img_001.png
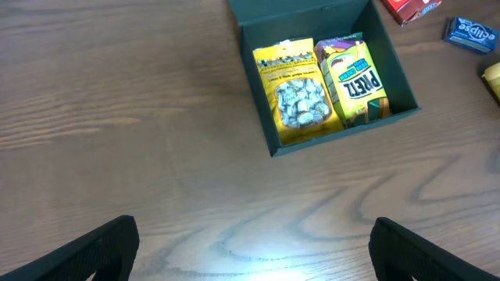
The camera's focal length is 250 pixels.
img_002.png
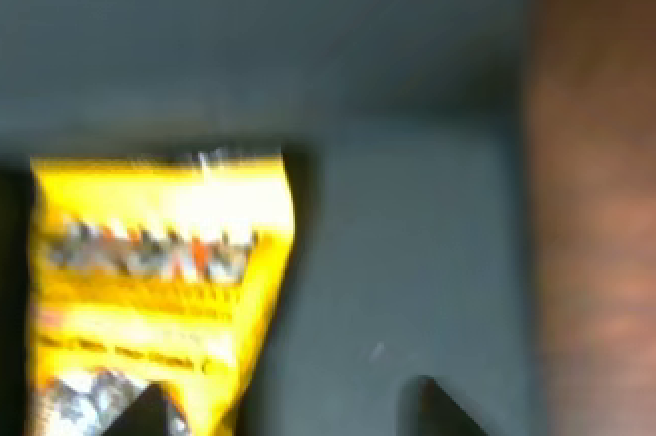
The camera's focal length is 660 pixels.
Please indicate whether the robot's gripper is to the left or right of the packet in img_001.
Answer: Left.
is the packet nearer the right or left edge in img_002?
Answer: Left.
